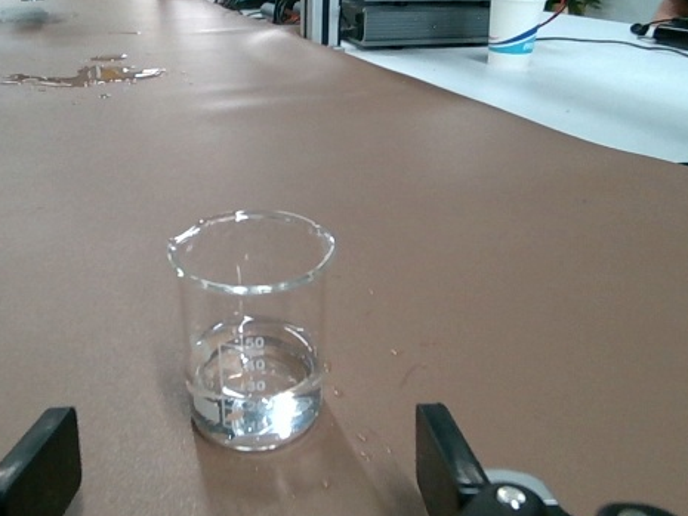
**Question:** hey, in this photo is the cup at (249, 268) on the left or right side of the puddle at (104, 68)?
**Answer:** right

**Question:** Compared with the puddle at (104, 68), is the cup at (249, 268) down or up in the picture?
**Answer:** down

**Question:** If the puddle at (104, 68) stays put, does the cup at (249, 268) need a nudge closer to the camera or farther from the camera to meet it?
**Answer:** farther

